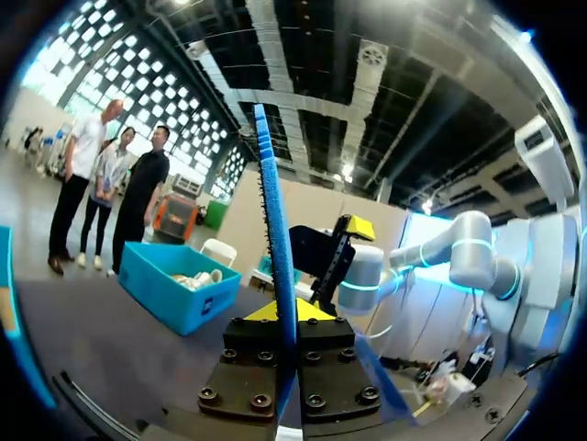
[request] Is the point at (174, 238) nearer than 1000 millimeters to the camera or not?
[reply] no
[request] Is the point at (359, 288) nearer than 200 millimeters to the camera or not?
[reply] no
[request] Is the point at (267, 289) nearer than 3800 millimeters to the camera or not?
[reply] yes
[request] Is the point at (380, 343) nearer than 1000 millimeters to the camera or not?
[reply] no
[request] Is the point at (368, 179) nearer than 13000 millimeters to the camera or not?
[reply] yes
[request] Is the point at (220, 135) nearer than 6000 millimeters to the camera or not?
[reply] no
